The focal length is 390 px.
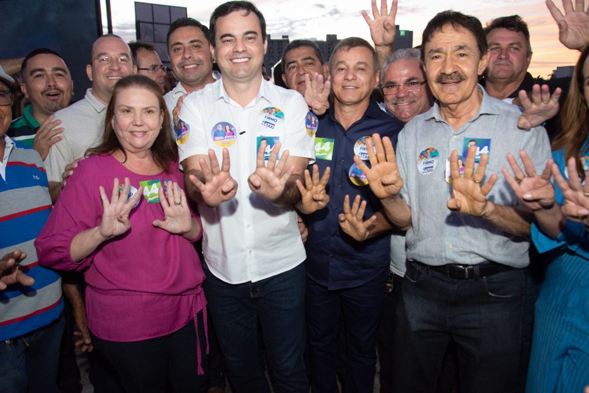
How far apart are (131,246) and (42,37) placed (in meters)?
4.88

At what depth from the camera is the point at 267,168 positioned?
196 cm

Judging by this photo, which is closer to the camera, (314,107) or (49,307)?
(49,307)

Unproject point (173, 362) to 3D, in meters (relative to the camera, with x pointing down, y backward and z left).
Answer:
(0.95, -2.23, 0.69)

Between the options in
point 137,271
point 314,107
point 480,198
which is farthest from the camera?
point 314,107

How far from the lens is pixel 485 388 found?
2.02 m

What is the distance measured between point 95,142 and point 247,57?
124cm

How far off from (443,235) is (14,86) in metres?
2.46

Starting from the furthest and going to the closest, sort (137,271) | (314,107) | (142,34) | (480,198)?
(142,34) → (314,107) → (137,271) → (480,198)

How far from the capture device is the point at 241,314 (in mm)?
2328

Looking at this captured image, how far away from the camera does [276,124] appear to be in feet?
7.24

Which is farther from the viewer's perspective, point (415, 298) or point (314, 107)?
point (314, 107)

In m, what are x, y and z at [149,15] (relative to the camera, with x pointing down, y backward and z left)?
(-4.92, -10.69, 3.94)

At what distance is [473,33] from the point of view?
207 cm

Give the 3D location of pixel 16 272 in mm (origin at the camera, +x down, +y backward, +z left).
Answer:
(361, -1863, 1321)

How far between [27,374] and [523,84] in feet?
13.0

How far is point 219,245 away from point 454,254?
50.6 inches

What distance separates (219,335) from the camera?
236cm

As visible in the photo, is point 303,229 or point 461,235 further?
point 303,229

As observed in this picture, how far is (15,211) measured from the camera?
205 centimetres

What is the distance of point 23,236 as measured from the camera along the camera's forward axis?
6.78 feet

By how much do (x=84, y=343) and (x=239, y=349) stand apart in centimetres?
109

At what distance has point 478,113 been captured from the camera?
2029 millimetres
